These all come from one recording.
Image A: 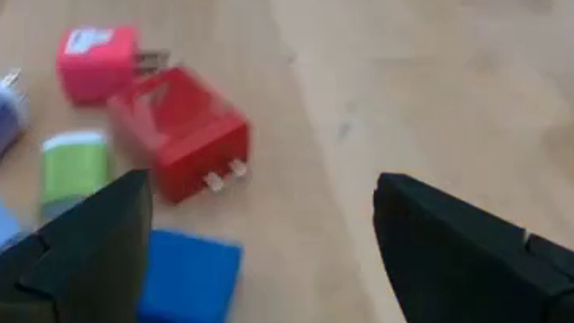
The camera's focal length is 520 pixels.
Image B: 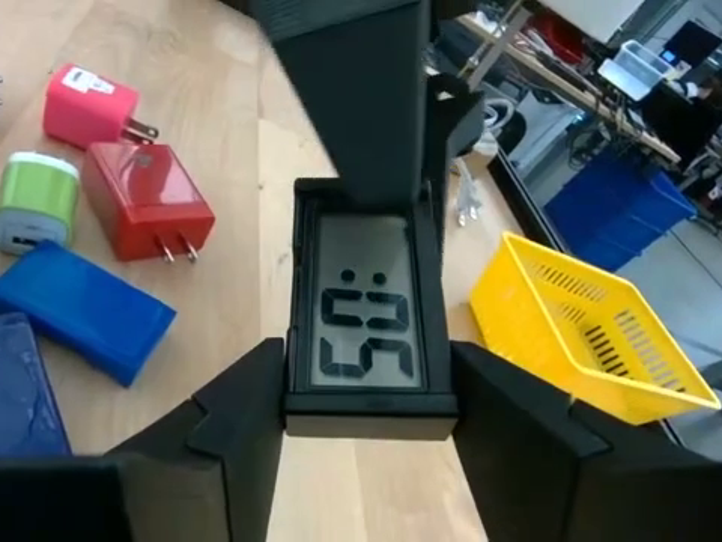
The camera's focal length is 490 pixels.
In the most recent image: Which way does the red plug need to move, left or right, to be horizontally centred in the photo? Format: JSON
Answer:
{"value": "right"}
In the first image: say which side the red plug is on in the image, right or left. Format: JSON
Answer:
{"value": "left"}
